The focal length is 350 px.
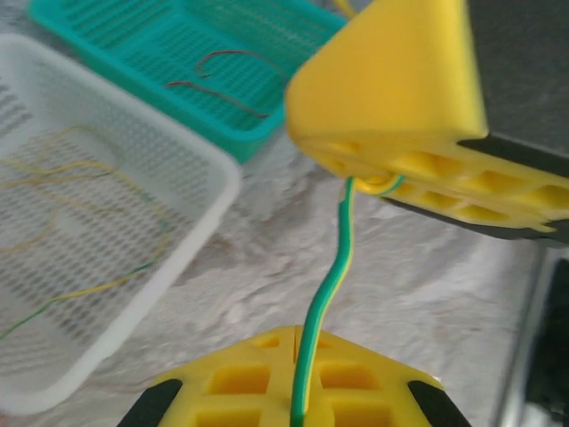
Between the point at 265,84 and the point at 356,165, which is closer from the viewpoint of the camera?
the point at 356,165

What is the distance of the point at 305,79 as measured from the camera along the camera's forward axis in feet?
0.240

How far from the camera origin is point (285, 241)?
431mm

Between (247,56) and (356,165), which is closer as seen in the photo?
(356,165)

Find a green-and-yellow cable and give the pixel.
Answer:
[327,284]

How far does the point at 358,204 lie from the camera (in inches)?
18.46

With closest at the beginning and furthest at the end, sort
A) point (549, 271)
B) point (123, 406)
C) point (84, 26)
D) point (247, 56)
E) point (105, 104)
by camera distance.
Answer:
1. point (123, 406)
2. point (105, 104)
3. point (549, 271)
4. point (84, 26)
5. point (247, 56)

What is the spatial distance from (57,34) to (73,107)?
0.085m

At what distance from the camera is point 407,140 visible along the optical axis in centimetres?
6.0

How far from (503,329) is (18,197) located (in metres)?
0.597

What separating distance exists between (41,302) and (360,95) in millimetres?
416

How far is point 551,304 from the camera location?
1.402 ft

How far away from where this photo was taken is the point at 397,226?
46.1 cm

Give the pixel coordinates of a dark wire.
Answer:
(232, 52)

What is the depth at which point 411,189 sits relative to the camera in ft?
0.276

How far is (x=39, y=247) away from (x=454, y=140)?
451mm

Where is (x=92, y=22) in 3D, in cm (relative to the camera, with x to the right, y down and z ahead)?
(-27.8, -27.1, 48.8)

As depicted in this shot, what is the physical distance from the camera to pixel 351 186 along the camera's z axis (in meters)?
0.083

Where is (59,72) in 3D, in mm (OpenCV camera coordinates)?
(-261, -161, 391)
